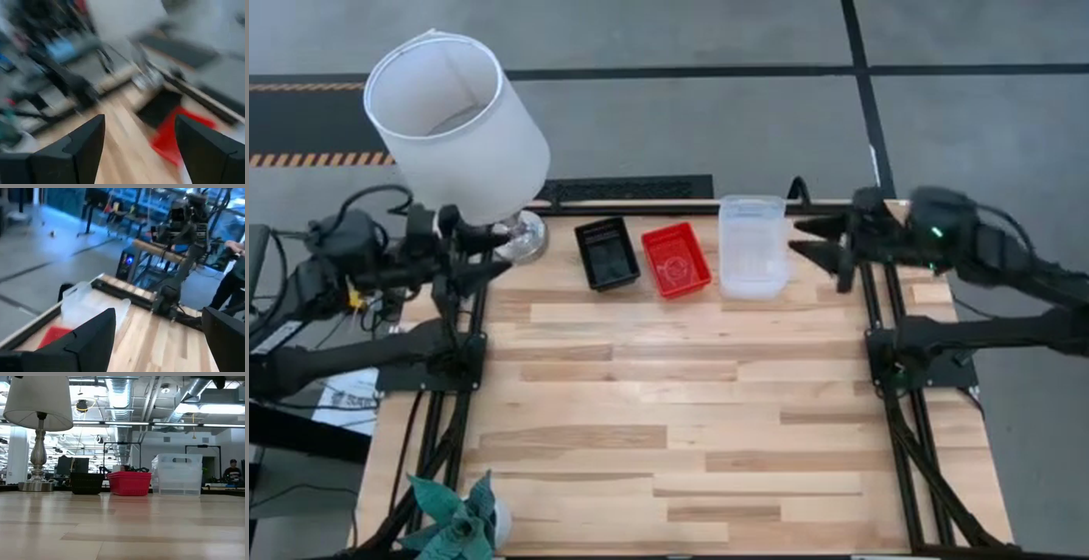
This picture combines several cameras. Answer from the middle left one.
What's the difference between how far the surface at (43, 195) is and how far the surface at (66, 265) is from the camera? Give it in meters.
2.30m.
The surface at (170, 304) or the surface at (10, 297): which one is farther away from the camera?
The surface at (10, 297).
Which would the camera see as farther away: the surface at (189, 318) or the surface at (43, 306)?
The surface at (43, 306).
What is the distance between the camera and the surface at (88, 233)? Give it in meters.
5.22m.
